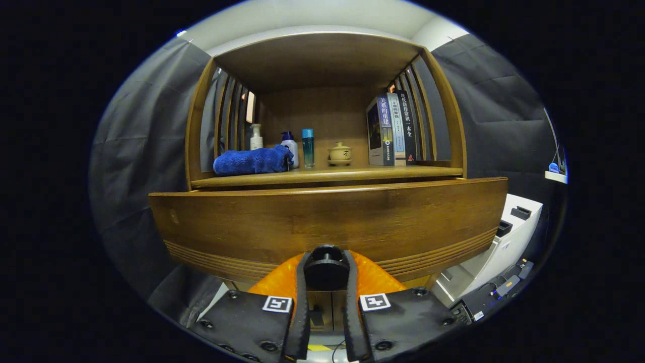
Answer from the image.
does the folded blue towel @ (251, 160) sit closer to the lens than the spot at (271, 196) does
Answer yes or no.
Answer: no
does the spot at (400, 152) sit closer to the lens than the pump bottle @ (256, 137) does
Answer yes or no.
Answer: yes
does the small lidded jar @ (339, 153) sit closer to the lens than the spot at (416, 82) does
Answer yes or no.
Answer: no
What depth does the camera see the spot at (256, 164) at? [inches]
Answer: 12.8
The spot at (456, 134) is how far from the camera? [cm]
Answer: 23.9
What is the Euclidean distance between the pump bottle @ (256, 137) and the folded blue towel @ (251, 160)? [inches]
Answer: 10.3
